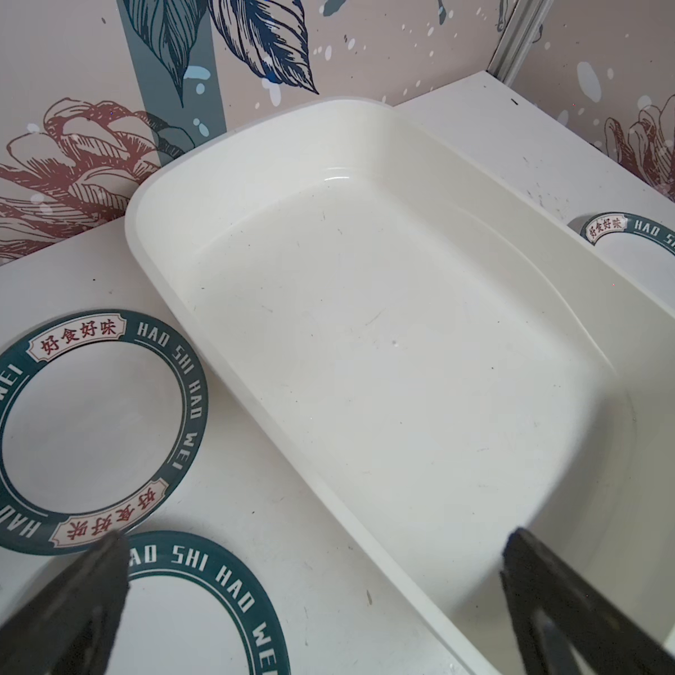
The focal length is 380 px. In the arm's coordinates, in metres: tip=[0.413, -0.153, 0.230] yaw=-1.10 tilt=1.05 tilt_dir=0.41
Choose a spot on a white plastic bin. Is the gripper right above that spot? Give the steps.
White plastic bin: pixel (175, 245)
Where the gripper would land: (280, 580)
Offset right in the image ~ -0.112 m
Offset up in the image ~ 0.252 m
Image right, in the arm's axes = (cos(yaw), sin(yaw)) = (cos(-1.10), sin(-1.10)) = (0.454, -0.891)
Image up, in the arm's axes = (-sin(yaw), cos(yaw)) = (0.891, 0.454)
Move = offset right * image right + offset up * image up = -0.112 * (0.454, -0.891) + 0.252 * (0.891, 0.454) = (0.174, 0.214) m
Target = tip + move = (0.413, -0.153) + (0.174, 0.214) = (0.587, 0.061) m
Length of the move = sqrt(0.174**2 + 0.214**2) = 0.276 m
Lined up (within 0.02 m)? 0.276 >= 0.02, so no
